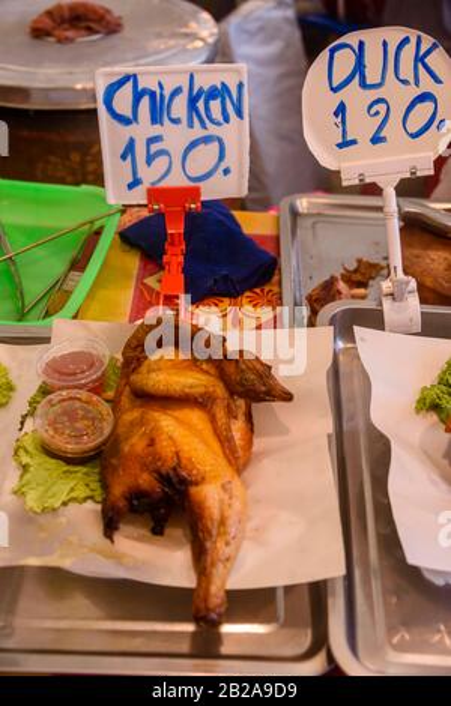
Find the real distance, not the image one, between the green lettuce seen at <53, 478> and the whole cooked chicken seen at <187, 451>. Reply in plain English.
Close to 13.0 centimetres.

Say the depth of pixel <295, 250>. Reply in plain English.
132.8 centimetres or so.

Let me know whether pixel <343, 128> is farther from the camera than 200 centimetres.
No.

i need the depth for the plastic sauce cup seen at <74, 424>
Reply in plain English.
Around 100.4 centimetres.

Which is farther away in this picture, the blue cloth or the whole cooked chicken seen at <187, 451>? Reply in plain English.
The blue cloth is further.

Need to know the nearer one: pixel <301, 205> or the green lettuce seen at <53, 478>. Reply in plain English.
It looks like the green lettuce seen at <53, 478> is nearer.

